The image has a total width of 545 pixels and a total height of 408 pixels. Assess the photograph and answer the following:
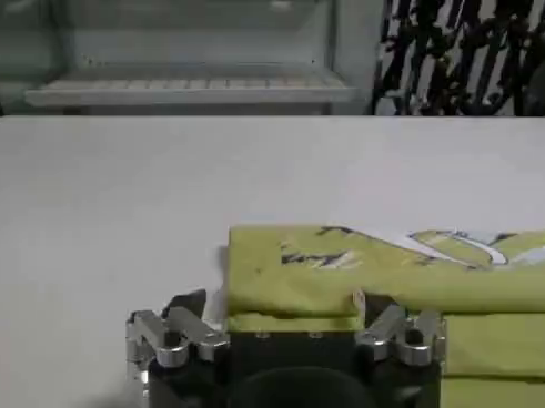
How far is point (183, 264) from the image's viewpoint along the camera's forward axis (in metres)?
0.269

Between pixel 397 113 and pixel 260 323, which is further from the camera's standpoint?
pixel 397 113

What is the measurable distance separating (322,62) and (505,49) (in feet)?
1.969

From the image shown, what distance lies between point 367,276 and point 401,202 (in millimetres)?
135

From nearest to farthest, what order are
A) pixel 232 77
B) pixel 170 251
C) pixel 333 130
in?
pixel 170 251, pixel 333 130, pixel 232 77

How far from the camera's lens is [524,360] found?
20.2cm

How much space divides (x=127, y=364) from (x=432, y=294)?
0.189 meters

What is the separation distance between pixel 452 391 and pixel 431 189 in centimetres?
23.9

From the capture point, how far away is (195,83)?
107.6 cm

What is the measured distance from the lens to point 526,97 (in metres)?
1.381

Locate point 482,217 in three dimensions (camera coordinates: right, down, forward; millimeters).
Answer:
(190, 13, 338)

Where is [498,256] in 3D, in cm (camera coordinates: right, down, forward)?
(17.0, 4.0, 27.9)

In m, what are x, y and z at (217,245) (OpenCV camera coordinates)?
(-0.045, 0.033, 0.291)

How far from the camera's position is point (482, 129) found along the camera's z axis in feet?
1.847

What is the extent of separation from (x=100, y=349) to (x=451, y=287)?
219 millimetres

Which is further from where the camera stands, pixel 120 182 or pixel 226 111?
pixel 226 111

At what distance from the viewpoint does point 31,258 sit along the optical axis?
0.881 ft

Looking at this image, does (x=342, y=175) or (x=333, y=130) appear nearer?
(x=342, y=175)

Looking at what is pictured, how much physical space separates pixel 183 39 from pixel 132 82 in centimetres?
30.1

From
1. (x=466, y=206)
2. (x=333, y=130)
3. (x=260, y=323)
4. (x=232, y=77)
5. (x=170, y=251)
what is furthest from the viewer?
(x=232, y=77)

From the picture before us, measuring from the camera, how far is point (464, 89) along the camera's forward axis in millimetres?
1197

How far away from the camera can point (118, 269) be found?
26.1cm

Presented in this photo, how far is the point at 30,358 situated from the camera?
0.638ft
